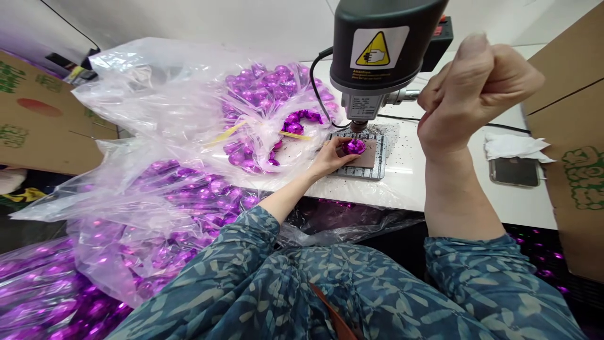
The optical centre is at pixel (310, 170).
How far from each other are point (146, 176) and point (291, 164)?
414 mm

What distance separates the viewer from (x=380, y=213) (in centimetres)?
49.1

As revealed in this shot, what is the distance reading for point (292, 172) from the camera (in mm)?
406

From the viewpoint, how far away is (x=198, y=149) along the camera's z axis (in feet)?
1.169

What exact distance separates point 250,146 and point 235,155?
0.073 m

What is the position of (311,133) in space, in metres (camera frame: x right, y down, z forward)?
(0.003, -0.160, 0.484)

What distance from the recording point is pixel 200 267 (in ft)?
0.634

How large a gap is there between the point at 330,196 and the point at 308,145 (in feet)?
0.638

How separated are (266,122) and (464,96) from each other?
403mm

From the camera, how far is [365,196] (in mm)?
380

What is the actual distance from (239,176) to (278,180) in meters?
0.124

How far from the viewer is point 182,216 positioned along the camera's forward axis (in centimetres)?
32.9

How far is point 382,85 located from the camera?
146mm

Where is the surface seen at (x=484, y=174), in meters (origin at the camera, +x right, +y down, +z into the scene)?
(0.429, 0.012, 0.368)

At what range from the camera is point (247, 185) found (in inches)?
17.69

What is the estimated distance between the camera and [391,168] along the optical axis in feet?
1.325

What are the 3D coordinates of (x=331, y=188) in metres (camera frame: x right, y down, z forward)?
(0.056, 0.065, 0.403)
